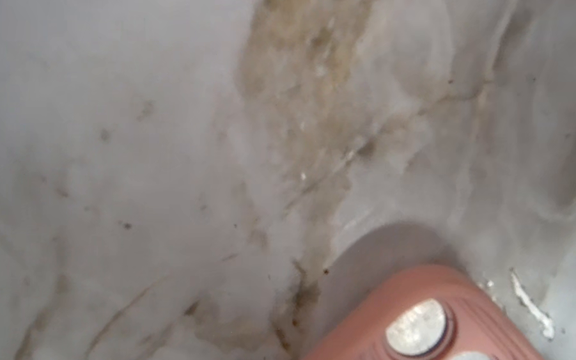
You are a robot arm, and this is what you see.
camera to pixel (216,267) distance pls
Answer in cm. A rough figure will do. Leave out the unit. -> 9
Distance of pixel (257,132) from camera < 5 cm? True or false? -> False.
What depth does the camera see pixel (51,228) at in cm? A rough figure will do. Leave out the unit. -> 8
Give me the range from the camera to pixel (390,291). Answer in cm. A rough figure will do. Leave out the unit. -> 9
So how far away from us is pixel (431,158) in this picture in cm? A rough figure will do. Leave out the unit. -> 9
